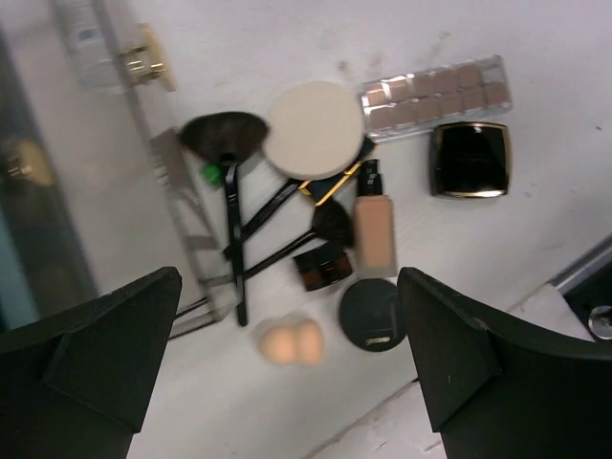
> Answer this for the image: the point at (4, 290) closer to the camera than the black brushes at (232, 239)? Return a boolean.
True
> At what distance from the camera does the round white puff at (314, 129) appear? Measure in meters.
0.313 m.
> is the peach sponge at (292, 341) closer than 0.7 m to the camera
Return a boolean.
True
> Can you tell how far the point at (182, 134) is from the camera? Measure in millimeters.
313 mm.
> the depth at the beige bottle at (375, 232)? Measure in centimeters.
30.9 cm.
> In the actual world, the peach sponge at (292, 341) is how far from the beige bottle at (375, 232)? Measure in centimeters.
11.3 cm.
